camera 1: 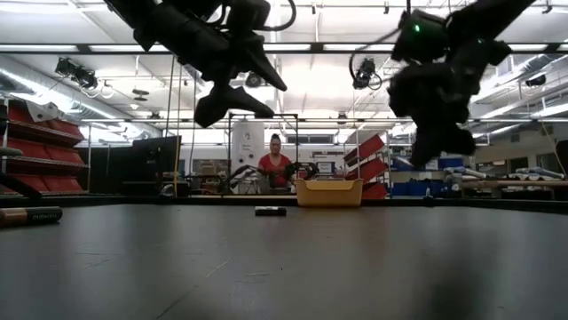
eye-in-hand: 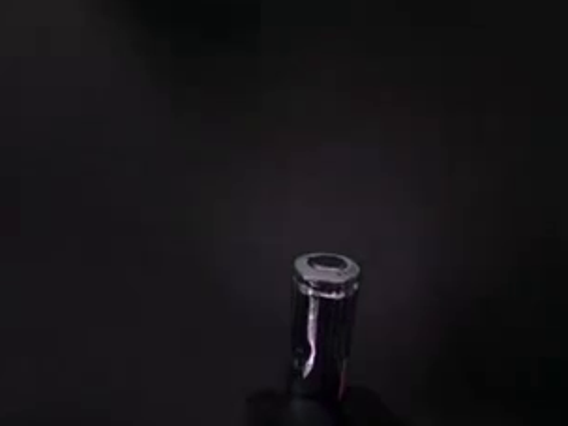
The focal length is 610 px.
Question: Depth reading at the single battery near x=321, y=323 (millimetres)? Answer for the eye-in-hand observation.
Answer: about 93 mm

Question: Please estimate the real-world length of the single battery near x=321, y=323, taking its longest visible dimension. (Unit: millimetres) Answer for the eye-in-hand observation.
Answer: about 23 mm

